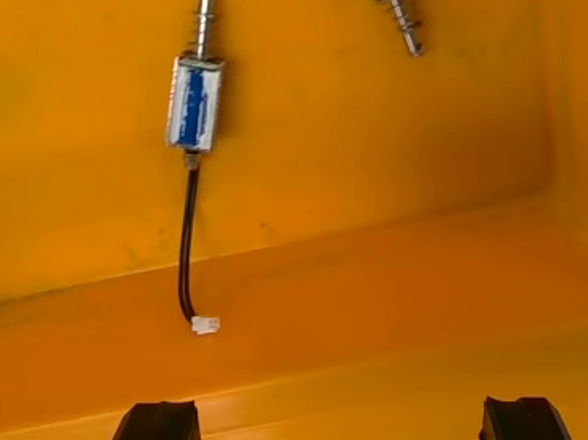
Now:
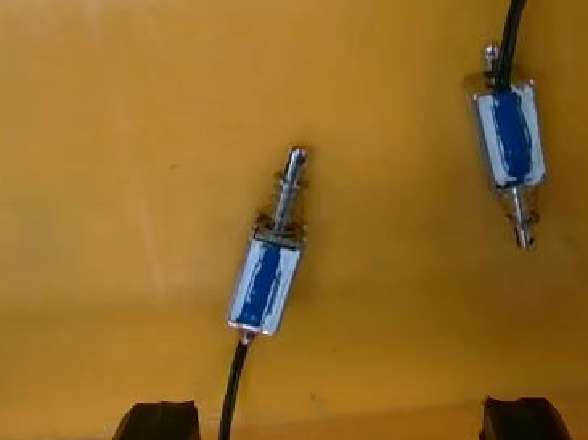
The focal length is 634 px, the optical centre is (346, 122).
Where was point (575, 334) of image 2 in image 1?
[484, 140]
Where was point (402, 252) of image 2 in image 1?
[315, 76]
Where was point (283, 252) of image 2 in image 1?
[206, 75]
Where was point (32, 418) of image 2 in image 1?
[26, 269]
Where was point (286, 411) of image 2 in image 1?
[242, 241]
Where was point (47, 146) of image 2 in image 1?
[0, 12]
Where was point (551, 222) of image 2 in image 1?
[440, 33]
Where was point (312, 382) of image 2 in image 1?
[259, 211]
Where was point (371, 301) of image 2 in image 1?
[297, 125]
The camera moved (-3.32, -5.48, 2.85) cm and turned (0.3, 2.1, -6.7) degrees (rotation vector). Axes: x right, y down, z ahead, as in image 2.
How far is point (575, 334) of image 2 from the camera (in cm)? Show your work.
In image 1: (484, 140)
Lens distortion: small
Corrected for the turn = (484, 140) rotated by (-0.3, -2.1, 6.7) degrees = (457, 158)
Disparity in y = 158 − 334 = -176 px
Pixels from centre = 158 − 122 = 36 px
Depth = (focal length × move down − pixels from centre × move ahead) ÷ disparity = (634 × (-5.48) − 36 × 2.85) ÷ (-176) = (-3474.32 − 102.6) ÷ (-176) = -3576.92 ÷ (-176) = 20.3 cm
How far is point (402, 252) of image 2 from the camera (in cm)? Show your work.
In image 1: (315, 76)
Lens distortion: small
Corrected for the turn = (315, 76) rotated by (-0.3, -2.1, 6.7) degrees = (297, 75)
Disparity in y = 75 − 252 = -177 px
Pixels from centre = 75 − 122 = -47 px
Depth = (focal length × move down − pixels from centre × move ahead) ÷ disparity = (634 × (-5.48) − (-47) × 2.85) ÷ (-177) = (-3474.32 − (-133.95)) ÷ (-177) = -3340.37 ÷ (-177) = 18.9 cm
